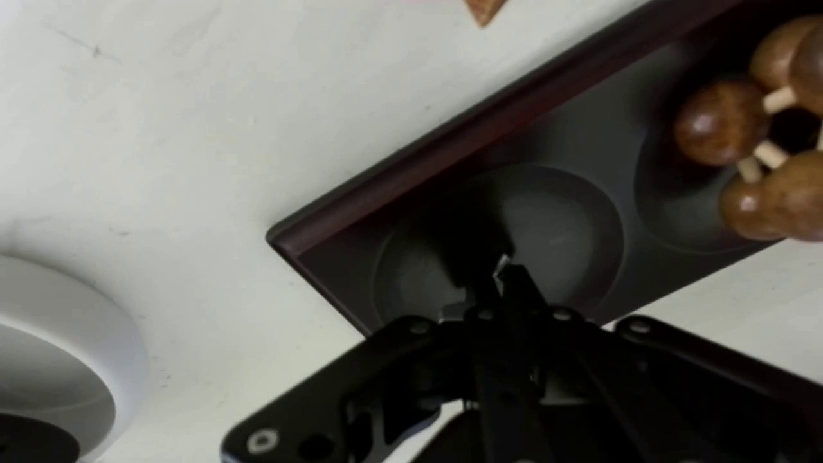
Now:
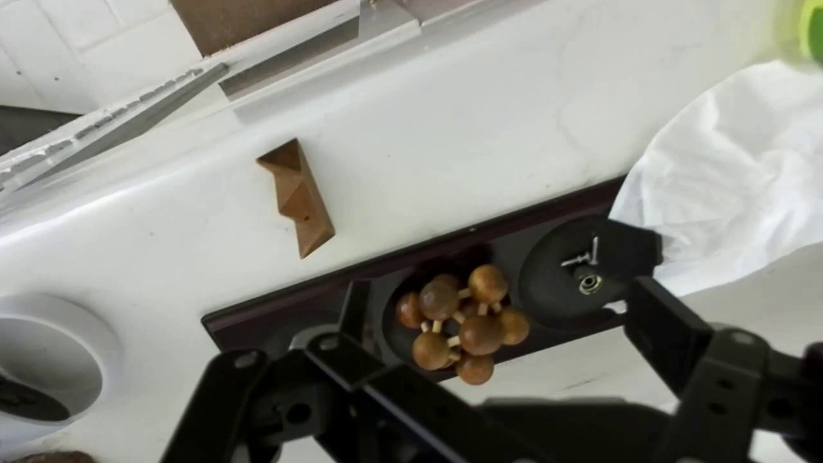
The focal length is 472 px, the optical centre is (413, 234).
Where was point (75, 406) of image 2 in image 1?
[86, 434]
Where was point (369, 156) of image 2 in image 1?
out of view
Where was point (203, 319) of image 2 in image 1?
[271, 234]
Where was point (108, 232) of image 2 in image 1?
out of view
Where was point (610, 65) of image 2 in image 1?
out of view
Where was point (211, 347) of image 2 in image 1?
[296, 287]
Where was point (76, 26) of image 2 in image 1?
out of view
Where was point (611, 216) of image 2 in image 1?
out of view
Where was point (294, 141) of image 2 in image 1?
out of view
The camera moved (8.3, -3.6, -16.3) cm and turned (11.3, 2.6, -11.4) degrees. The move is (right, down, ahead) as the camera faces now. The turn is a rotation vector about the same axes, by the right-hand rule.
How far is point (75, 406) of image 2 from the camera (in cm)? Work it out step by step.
In image 1: (86, 434)
Lens distortion: small
With the camera's turn undone = (86, 434) rotated by (-11.3, -2.6, 11.4) degrees = (-30, 480)
Parallax in x = -30 - 75 = -105 px
Pixels from centre = -30 - 413 = -443 px
Depth = (focal length · move right - pixels from centre · move ahead) / parallax = (472 · 8.3 - (-443) · (-16.3)) / (-105) = (3917.6 - 7220.9) / (-105) = -3303.3 / (-105) = 31.5 cm
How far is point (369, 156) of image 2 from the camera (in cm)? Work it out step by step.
In image 1: out of view, so can't triangulate
Depth ≈ 27.1 cm
